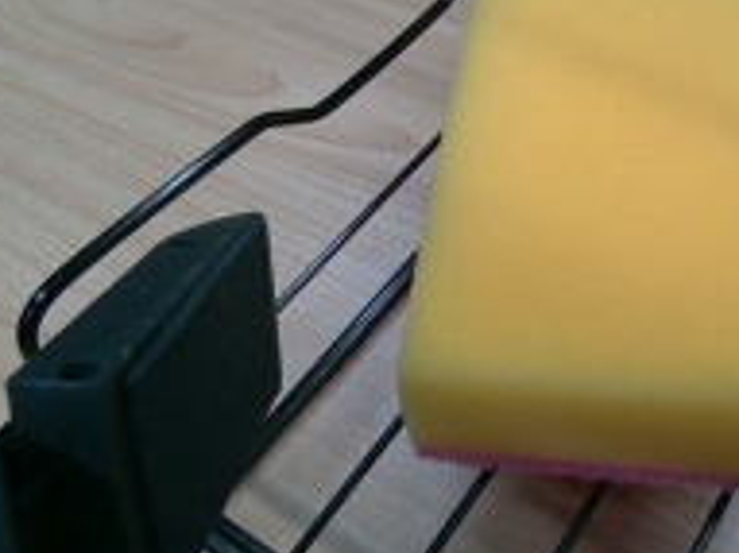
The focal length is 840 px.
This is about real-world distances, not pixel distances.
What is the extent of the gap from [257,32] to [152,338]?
0.219 m

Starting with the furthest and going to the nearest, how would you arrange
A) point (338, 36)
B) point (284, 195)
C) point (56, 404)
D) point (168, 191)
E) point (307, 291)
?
point (338, 36) > point (284, 195) > point (307, 291) > point (168, 191) > point (56, 404)

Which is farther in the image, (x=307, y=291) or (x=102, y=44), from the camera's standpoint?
(x=102, y=44)

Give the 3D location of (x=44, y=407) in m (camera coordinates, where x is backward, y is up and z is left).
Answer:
(-0.069, -0.010, 0.024)

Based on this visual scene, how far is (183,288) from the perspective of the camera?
0.270ft

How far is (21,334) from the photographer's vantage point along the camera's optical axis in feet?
0.490

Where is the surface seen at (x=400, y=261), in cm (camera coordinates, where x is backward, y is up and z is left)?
(-21.4, 0.4, -0.9)

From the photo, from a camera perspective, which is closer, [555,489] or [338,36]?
[555,489]

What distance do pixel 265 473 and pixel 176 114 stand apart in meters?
0.121

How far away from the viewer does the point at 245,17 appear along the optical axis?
0.929ft

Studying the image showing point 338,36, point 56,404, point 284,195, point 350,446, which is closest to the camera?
point 56,404

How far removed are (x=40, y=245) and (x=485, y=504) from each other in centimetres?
13.7

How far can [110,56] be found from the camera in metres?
0.281

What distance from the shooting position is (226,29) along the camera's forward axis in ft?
0.921

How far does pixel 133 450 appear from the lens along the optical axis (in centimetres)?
7.1

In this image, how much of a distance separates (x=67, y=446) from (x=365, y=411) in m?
0.124

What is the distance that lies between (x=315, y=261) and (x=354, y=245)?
0.034ft

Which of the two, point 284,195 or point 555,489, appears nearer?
point 555,489

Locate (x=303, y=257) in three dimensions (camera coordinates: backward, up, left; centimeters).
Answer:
(-22.0, 0.5, 1.6)

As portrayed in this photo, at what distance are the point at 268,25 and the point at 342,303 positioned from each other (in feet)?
0.379

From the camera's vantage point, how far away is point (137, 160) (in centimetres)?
25.0

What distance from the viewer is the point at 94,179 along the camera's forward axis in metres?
0.248

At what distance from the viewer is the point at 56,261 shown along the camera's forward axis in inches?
9.16
